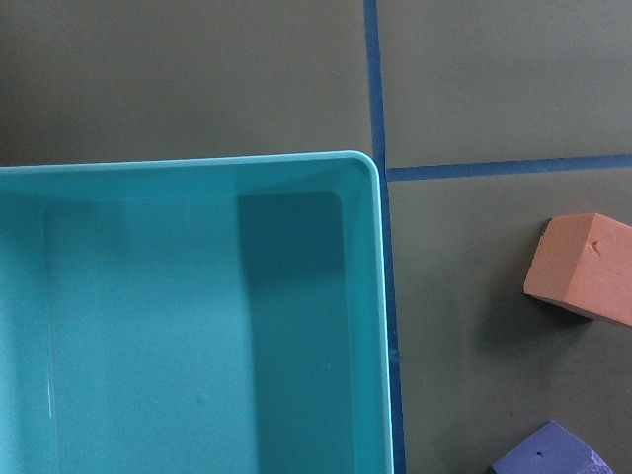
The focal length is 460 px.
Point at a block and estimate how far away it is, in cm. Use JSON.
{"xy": [580, 272], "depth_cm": 29.3}
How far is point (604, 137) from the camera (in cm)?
35.4
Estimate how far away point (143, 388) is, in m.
0.339
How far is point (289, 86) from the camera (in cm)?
34.4
